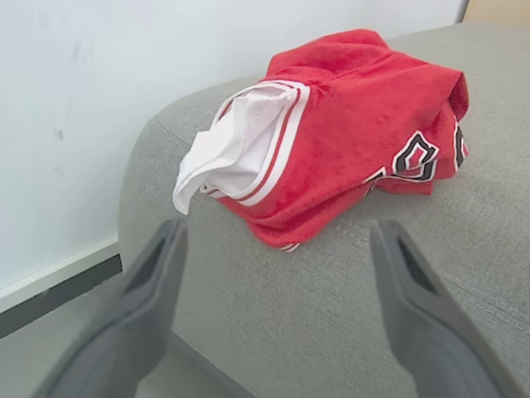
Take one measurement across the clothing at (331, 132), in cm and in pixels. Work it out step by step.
Actual span: about 24.0 cm
Edges: (173, 196), (464, 79)
Span in the image = sqrt((464 - 173)^2 + (196 - 79)^2) = 314 px
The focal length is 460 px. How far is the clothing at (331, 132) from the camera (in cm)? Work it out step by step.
Depth = focal length * actual span / span in the image = 460 * 24.0 / 314 = 35.2 cm
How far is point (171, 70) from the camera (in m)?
0.626
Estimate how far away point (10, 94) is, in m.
0.468
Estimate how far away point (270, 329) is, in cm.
40.0
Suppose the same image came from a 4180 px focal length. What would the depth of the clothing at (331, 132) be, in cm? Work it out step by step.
Depth = focal length * actual span / span in the image = 4180 * 24.0 / 314 = 319.5 cm
